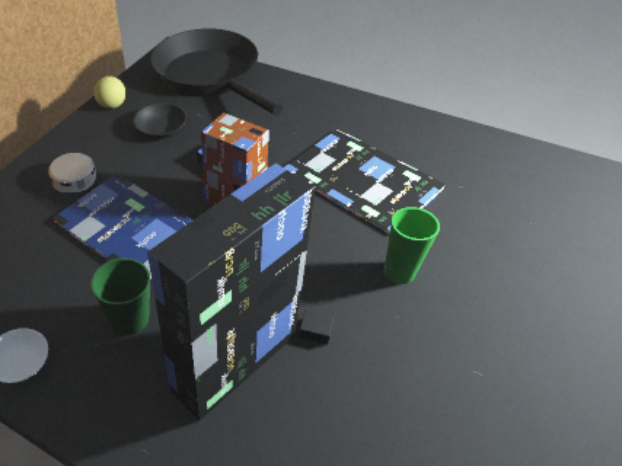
Check whether the distance from the camera to the book at (121, 220) is below 18 inches.
no

The spot at pixel (15, 382) vs the spot at pixel (278, 204): is the first one nearer the camera?
no

Work out how far the spot at pixel (219, 60) is from the camera's viewpoint. Use inches. Tell me briefly.
Looks like 53.7 inches.

How much is the distance from the book at (121, 220) to the spot at pixel (242, 79) in inches? Tell me briefly.
Straight line: 18.4 inches.

The spot at pixel (242, 79) farther than the spot at pixel (179, 214) by in inches? Tell me briefly.
10.9 inches, approximately.

Between the spot at pixel (219, 60) and the spot at pixel (15, 382), how far is it in inches? Tell me briefly.
Roughly 35.3 inches in a straight line.

depth check: the spot at pixel (137, 208) beyond the spot at pixel (220, 443)?
yes

